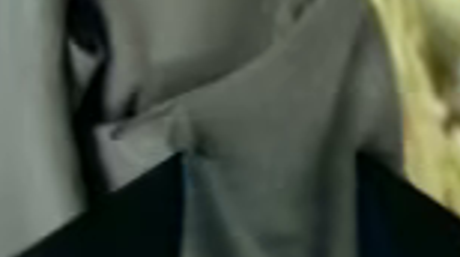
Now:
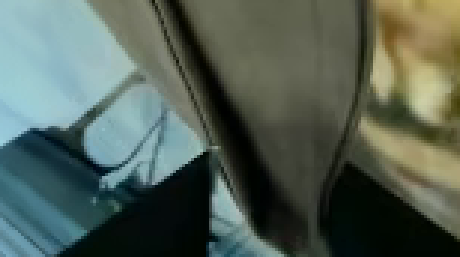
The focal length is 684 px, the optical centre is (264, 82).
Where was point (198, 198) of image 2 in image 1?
on the gripper
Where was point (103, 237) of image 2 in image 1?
on the gripper
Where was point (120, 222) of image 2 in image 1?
on the gripper
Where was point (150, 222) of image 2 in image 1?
on the gripper
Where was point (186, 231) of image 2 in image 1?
on the gripper
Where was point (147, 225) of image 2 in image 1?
on the gripper
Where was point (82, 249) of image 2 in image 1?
on the gripper
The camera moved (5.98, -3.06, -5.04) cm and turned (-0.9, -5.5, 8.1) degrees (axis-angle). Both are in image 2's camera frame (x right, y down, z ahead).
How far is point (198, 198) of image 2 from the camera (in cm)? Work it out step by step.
Same point in image 1: it moves with the camera, so can't triangulate
Estimated depth ≈ 15.0 cm
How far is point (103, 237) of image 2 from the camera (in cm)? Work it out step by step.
Same point in image 1: it moves with the camera, so can't triangulate
Estimated depth ≈ 12.4 cm
